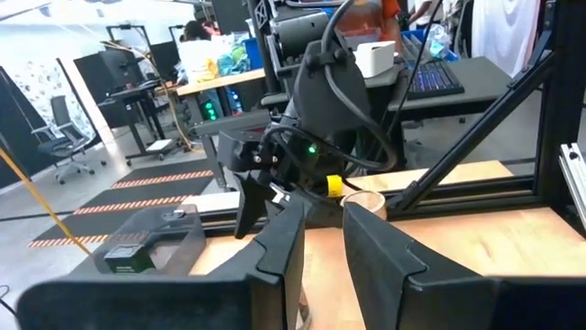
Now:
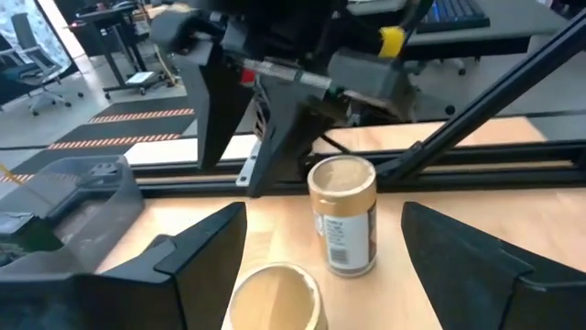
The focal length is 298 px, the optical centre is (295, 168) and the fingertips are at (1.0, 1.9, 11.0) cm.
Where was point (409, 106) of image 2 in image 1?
[408, 157]
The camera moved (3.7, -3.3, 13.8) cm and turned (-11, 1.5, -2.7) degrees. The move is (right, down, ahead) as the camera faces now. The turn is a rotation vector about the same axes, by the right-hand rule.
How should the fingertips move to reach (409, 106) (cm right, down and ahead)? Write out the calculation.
In image 1: (408, 157)
Lens distortion: small
Corrected for the turn = (408, 157) rotated by (11, -1.5, 2.7) degrees = (404, 104)
Disparity in x = 404 - 409 = -5 px, too small to triangulate
Depth ~ 16.2 cm
Right of the camera = (x - centre x) * depth / focal length = (409 - 295) * 16.2 / 298 = 6.2 cm
Down from the camera = (y - centre y) * depth / focal length = (106 - 168) * 16.2 / 298 = -3.4 cm
From the fingertips = (right, down, depth) - fingertips = (6.2, -3.4, 16.2) - (1.0, 1.9, 11.0) = (5.2, -5.3, 5.2) cm
Between the fingers? no
